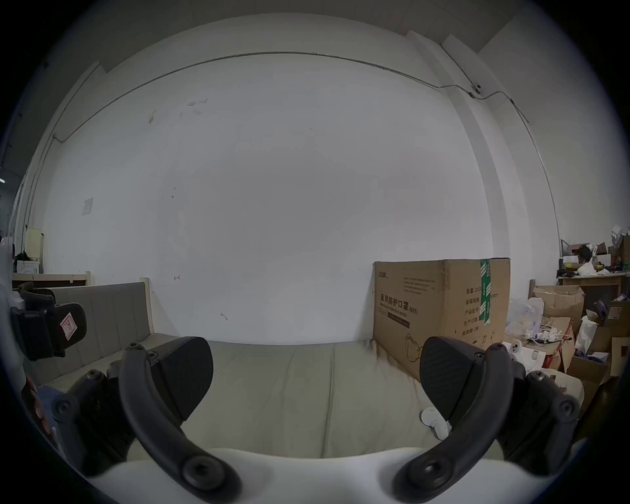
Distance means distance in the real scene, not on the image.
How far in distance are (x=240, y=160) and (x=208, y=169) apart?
233mm

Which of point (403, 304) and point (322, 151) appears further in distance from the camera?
point (322, 151)

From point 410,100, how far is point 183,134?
6.809 ft

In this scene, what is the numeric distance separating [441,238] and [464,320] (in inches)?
33.28

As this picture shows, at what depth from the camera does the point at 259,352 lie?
0.893 m

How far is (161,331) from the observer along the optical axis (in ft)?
3.026

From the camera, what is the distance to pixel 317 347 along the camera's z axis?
3.211 feet

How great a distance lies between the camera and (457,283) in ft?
1.726

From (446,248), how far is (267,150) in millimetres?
1472

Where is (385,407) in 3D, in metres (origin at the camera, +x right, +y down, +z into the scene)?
(0.233, 0.509, 0.445)

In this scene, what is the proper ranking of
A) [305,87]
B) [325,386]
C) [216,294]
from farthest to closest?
[305,87] → [216,294] → [325,386]

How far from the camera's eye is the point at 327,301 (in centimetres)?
107.3

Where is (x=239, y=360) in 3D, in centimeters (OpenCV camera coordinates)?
(-37.2, 53.1, 77.0)

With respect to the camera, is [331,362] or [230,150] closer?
[331,362]

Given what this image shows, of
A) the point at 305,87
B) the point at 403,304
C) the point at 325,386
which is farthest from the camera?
the point at 305,87

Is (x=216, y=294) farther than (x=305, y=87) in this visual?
No

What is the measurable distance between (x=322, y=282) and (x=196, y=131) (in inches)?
57.65

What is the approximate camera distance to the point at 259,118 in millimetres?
1104

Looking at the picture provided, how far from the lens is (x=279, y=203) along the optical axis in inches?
42.51

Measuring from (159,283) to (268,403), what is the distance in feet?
3.410

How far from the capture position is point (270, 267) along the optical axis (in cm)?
104.8

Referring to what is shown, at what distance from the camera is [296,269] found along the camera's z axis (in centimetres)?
106.5

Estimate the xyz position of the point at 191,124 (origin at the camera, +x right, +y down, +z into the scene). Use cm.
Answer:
(-99.1, -102.7, 104.3)
